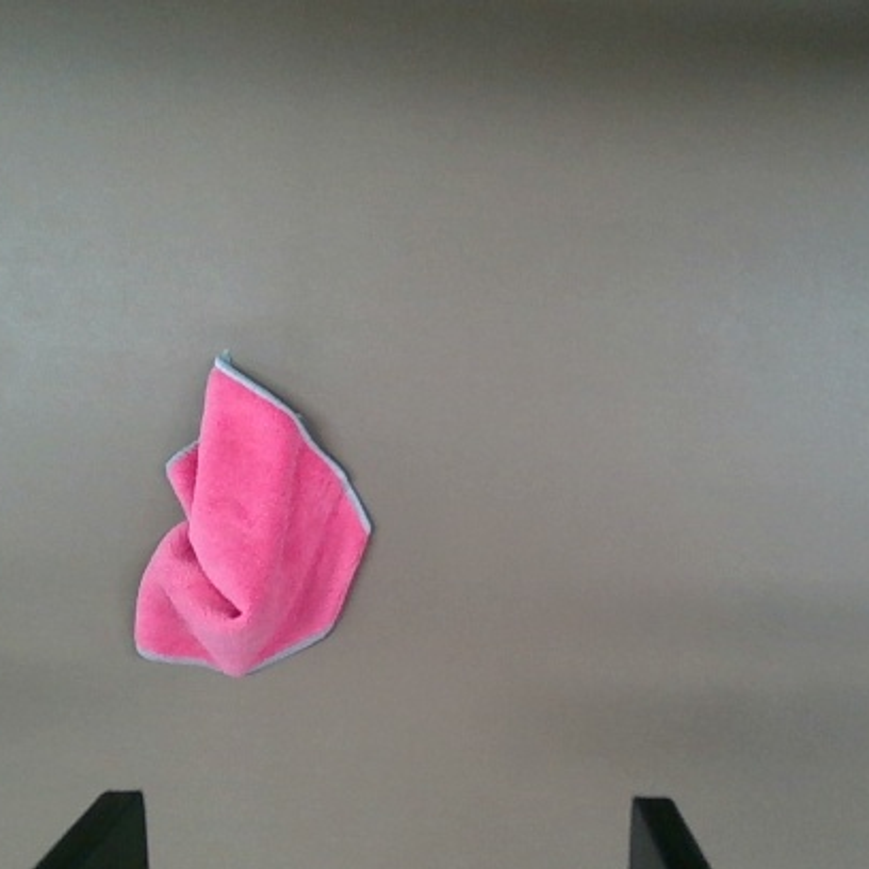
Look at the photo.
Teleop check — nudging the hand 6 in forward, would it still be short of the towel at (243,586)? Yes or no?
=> Yes
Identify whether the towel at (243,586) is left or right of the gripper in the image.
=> Left
